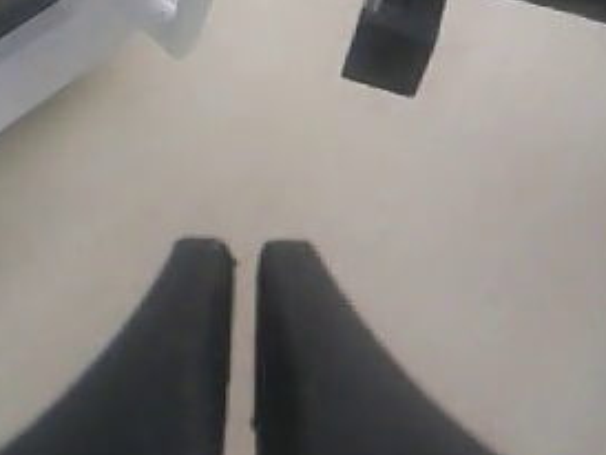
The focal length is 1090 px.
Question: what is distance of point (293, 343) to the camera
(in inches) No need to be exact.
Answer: Somewhere near 4 in.

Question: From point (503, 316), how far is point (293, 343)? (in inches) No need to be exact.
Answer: It's about 19 in.

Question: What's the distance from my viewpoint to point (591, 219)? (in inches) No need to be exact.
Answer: Estimated at 24 in.

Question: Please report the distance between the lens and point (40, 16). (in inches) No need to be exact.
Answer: About 19 in.

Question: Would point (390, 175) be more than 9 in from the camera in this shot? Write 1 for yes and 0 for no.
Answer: 1

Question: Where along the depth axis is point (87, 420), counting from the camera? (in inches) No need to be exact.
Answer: Looks like 3 in.

